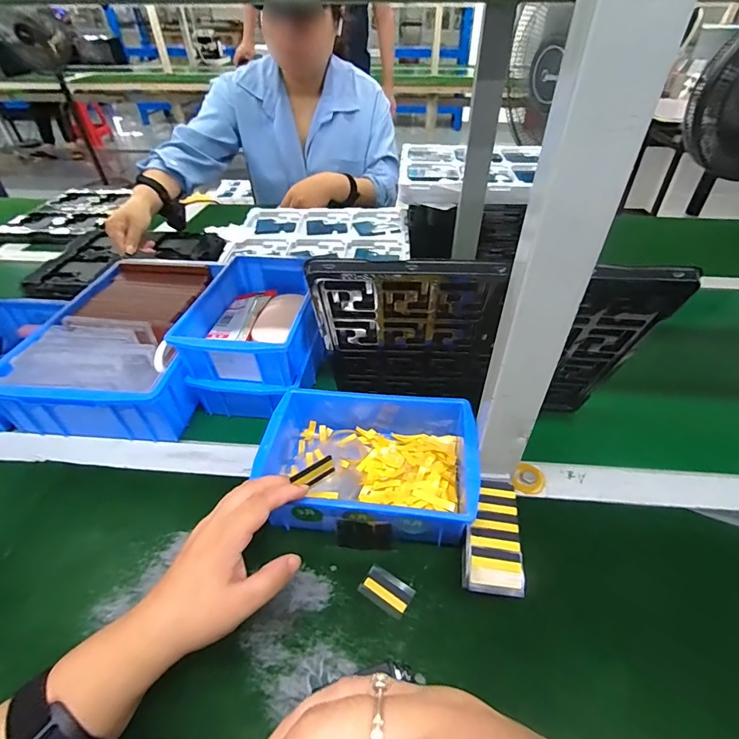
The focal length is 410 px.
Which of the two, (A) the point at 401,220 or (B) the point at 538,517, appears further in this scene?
(A) the point at 401,220

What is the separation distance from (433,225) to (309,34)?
49.8 cm

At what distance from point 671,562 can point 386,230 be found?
638mm

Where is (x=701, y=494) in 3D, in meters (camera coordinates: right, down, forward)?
(0.338, 0.126, 0.404)

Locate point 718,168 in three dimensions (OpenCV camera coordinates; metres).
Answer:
(0.870, -0.500, 0.992)

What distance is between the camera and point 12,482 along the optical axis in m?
0.441

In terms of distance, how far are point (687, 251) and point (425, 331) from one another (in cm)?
113.6

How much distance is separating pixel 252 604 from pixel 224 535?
1.96 inches

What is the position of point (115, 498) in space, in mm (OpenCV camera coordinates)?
(-257, 130, 423)

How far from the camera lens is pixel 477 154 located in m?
0.606

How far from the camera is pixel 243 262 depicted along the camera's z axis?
56.8 centimetres

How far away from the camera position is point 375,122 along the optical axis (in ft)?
3.206

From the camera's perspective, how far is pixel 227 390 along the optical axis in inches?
18.73

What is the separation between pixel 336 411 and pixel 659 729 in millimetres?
360

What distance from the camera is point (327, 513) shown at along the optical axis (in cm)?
35.8

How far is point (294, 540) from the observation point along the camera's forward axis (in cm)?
38.7

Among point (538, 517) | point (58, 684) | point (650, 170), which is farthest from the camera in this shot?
point (650, 170)

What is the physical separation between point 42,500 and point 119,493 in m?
0.075

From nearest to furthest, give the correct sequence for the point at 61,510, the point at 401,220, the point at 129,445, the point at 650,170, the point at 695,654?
the point at 695,654
the point at 61,510
the point at 129,445
the point at 401,220
the point at 650,170

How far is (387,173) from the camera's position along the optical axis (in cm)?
98.4

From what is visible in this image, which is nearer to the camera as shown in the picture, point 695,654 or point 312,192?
point 695,654

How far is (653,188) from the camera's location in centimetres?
217.1
